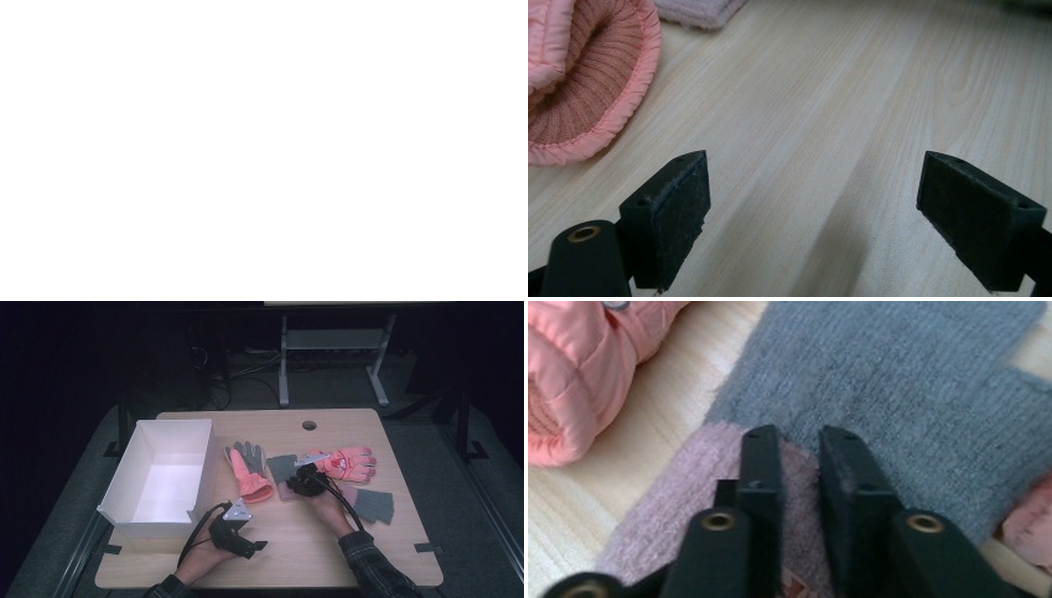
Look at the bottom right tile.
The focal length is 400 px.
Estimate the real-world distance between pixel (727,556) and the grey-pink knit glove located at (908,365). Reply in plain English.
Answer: The direct distance between pixel (727,556) and the grey-pink knit glove located at (908,365) works out to 0.084 m.
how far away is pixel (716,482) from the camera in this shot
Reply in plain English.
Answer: Measured from the camera, pixel (716,482) is 0.094 m away.
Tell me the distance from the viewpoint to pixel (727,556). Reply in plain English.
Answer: The depth of pixel (727,556) is 0.061 m.
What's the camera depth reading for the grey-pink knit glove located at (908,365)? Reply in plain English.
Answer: From the lens, the grey-pink knit glove located at (908,365) is about 0.119 m away.
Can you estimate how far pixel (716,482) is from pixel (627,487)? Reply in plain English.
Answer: The actual distance between pixel (627,487) and pixel (716,482) is close to 0.044 m.
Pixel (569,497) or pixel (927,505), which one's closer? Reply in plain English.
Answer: The nearer to the camera, of pixel (927,505) and pixel (569,497), is pixel (927,505).
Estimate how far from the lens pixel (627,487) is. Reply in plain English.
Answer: Seen from the camera, pixel (627,487) lies at a depth of 0.122 m.
